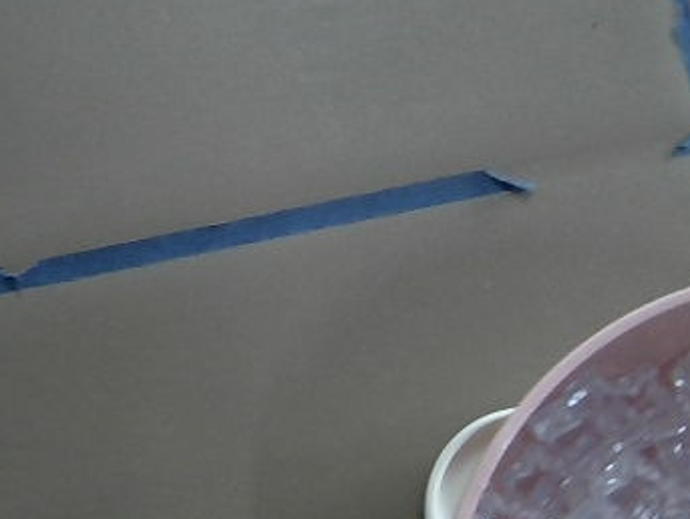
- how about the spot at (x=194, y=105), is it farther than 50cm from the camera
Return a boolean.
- False
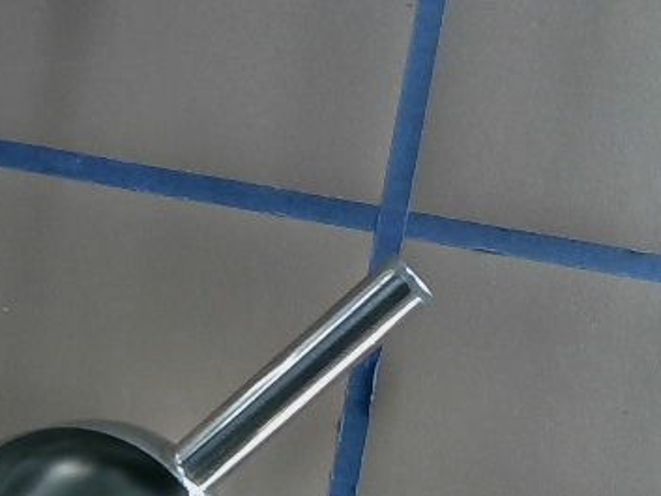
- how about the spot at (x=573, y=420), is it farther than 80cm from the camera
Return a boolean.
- False
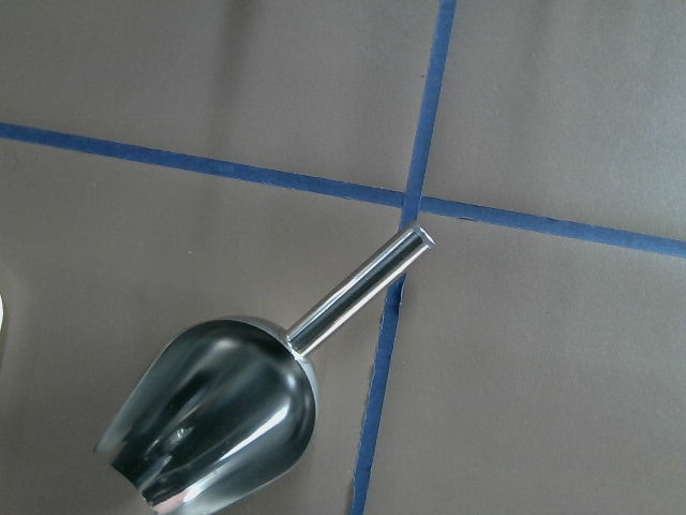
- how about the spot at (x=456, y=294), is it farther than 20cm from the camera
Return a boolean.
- True
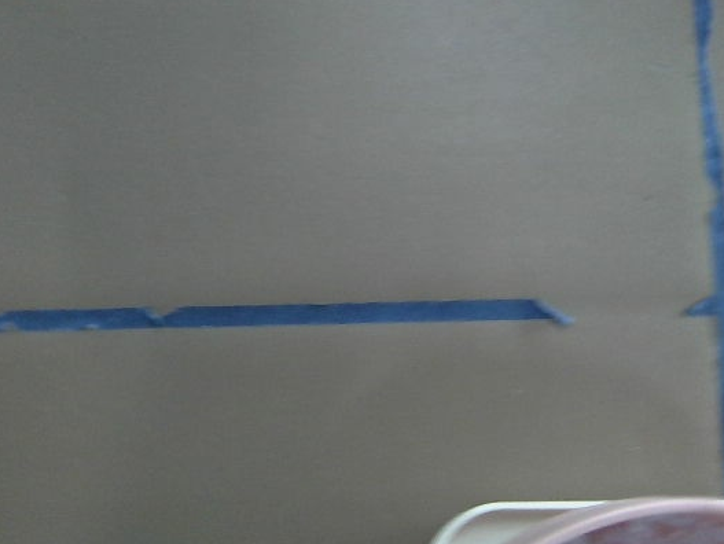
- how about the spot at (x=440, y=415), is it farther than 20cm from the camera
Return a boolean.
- True
